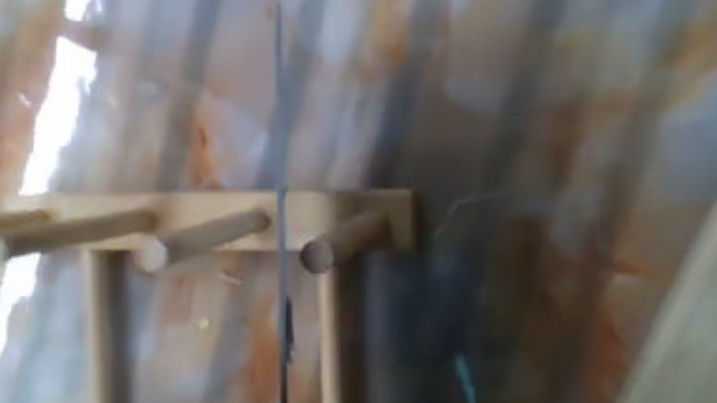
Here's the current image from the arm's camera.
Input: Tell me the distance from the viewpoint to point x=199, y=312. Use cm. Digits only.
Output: 32.4
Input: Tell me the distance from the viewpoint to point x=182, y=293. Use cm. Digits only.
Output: 32.4
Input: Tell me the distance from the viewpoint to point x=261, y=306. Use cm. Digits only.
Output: 31.8
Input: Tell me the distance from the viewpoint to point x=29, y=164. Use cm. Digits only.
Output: 33.2
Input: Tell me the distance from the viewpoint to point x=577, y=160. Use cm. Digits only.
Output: 29.4
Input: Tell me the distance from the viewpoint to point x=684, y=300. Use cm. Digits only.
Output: 27.5
